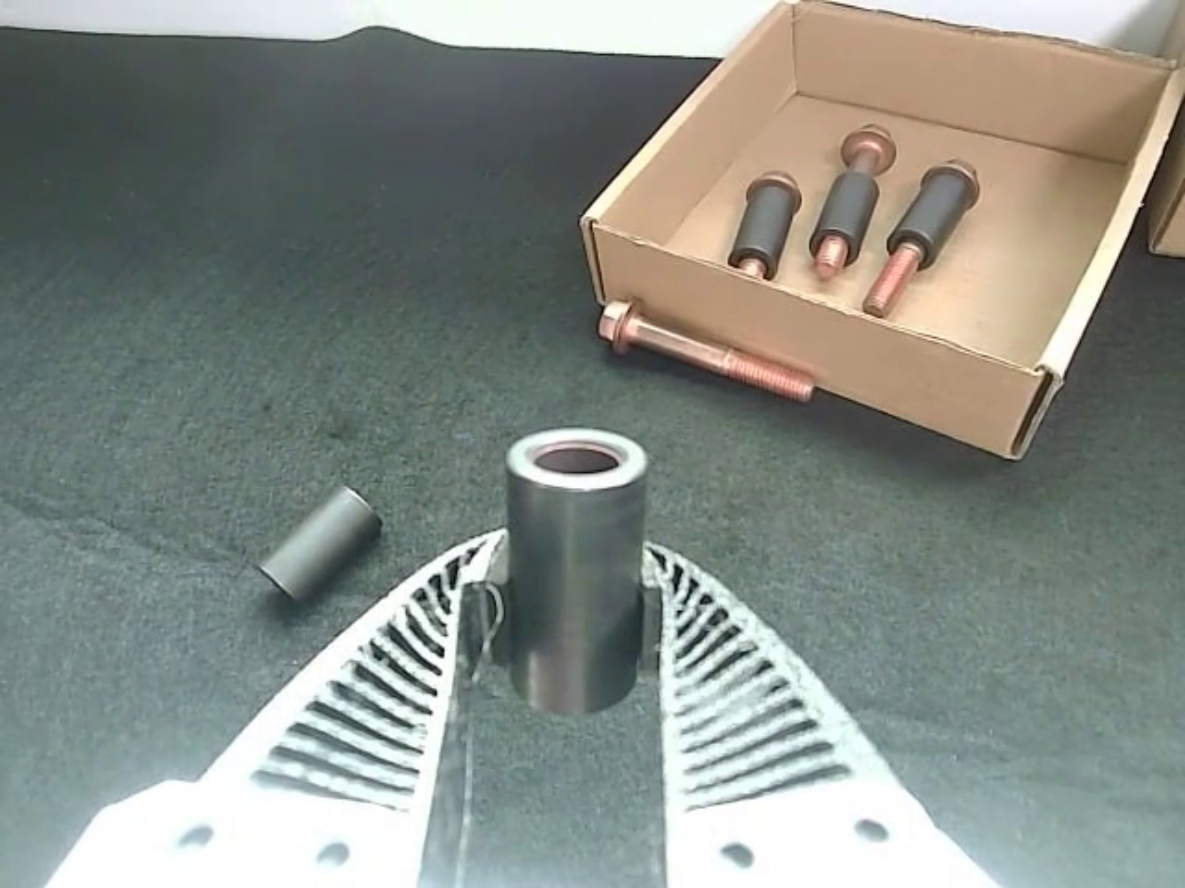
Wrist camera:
To place the dark sleeve seen at (576, 565) at the box seen at (815, 361), the robot would have to move it horizontally to the right in the image.
The dark sleeve seen at (576, 565) reaches the loose bolt seen at (704, 354) after moving, by the camera's directions, 4 centimetres to the right, 4 centimetres up and 19 centimetres forward.
the box seen at (815, 361) is the destination; in depth from the camera, the dark sleeve seen at (576, 565) goes farther
Along the image's vertical axis, the box seen at (815, 361) is displaced from the dark sleeve seen at (576, 565) in this direction: up.
